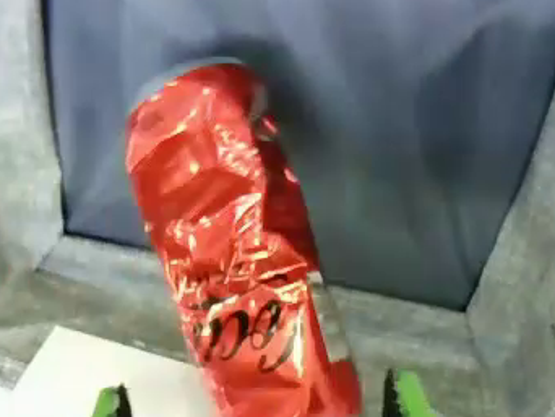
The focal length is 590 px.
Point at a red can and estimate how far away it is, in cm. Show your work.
Location: (242, 258)
Opposite edges: (166, 279), (313, 232)
Size in pixels = sqrt((313 - 166)**2 + (279 - 232)**2) = 154 px
True size ~ 5.5 cm
Depth = focal length * true size / size in pixels = 590 * 5.5 / 154 = 21.1 cm
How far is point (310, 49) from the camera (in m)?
0.21
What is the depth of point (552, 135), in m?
0.20
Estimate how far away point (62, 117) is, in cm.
24.7
